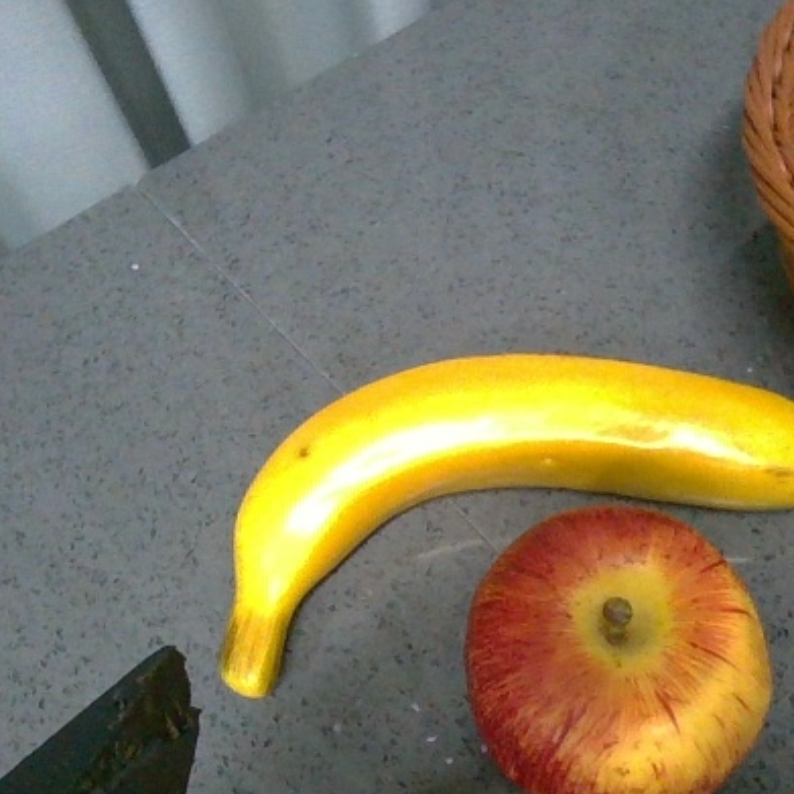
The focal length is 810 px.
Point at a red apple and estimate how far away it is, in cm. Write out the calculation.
Pixel: (616, 650)
Endpoints: (466, 665), (768, 665)
Span in pixels = 768 − 466 = 302 px
Real span ≈ 6.5 cm
Depth = focal length × real span ÷ span in pixels = 810 × 6.5 ÷ 302 = 17.4 cm
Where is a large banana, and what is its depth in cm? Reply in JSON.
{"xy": [500, 421], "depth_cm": 23.6}
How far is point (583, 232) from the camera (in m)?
0.32
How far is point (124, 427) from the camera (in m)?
0.30
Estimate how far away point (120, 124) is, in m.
0.37
